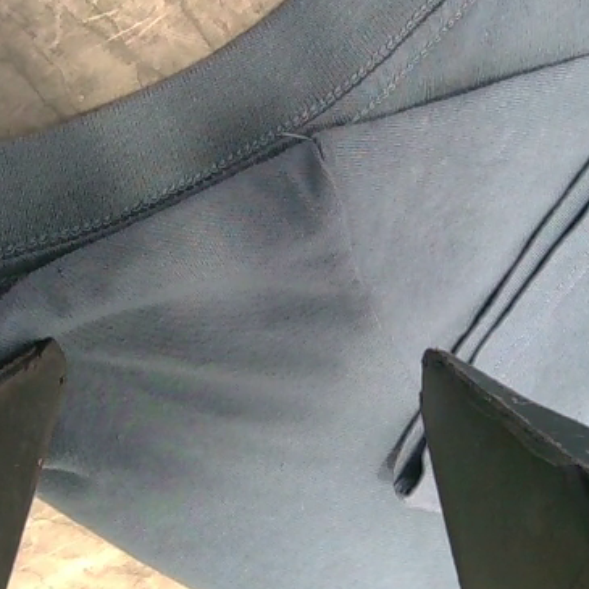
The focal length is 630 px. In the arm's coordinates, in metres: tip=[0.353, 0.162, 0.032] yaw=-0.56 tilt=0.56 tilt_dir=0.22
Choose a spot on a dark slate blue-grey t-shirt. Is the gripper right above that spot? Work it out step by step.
Dark slate blue-grey t-shirt: pixel (496, 142)
Where the gripper would land: (211, 321)
Offset right in the picture ≈ 0.085 m
Offset up in the picture ≈ 0.038 m
Picture right, in the arm's axes = (cos(yaw), sin(yaw)) = (cos(-0.56), sin(-0.56)) = (0.847, -0.531)
Picture up, in the arm's axes = (-sin(yaw), cos(yaw)) = (0.531, 0.847)
Move = offset right × picture right + offset up × picture up = 0.085 × (0.847, -0.531) + 0.038 × (0.531, 0.847) = (0.092, -0.013) m
Goal = tip + move = (0.353, 0.162) + (0.092, -0.013) = (0.445, 0.149) m
Distance to move = √(0.092² + (-0.013)²) = 0.093 m
Lined up (within 0.02 m)? 0.093 ≥ 0.02, so no
